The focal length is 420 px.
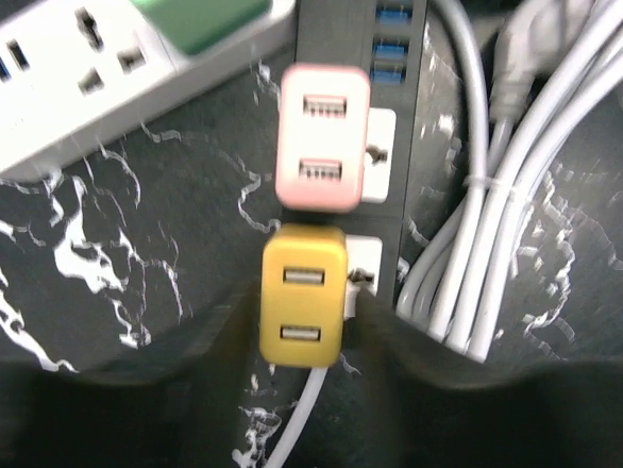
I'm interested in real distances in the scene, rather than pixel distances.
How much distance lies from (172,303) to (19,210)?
0.296ft

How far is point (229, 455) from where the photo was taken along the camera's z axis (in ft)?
0.344

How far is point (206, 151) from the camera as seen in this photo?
196 mm

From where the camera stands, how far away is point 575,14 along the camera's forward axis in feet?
0.485

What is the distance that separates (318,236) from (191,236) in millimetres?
93

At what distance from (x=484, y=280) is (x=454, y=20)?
0.363 ft

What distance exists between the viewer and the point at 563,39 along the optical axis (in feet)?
0.500

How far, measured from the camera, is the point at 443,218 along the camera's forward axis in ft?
0.632

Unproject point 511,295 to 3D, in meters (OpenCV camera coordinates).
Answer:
(0.094, 0.029, 0.195)

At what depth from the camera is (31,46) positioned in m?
0.165

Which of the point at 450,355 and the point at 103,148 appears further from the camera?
the point at 103,148

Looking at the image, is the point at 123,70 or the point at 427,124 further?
the point at 427,124

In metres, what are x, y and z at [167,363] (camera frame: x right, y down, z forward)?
(-0.027, 0.024, 0.077)

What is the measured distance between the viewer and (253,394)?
0.208 meters

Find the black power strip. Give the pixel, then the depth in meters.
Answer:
(336, 23), 0.158 meters

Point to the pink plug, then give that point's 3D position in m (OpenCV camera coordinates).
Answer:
(322, 139), at (0.003, -0.027, 0.118)

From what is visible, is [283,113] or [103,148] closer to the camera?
[283,113]

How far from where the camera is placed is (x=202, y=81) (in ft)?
0.588

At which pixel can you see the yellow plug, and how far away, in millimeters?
(303, 308), 124 millimeters

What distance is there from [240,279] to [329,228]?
0.072 meters
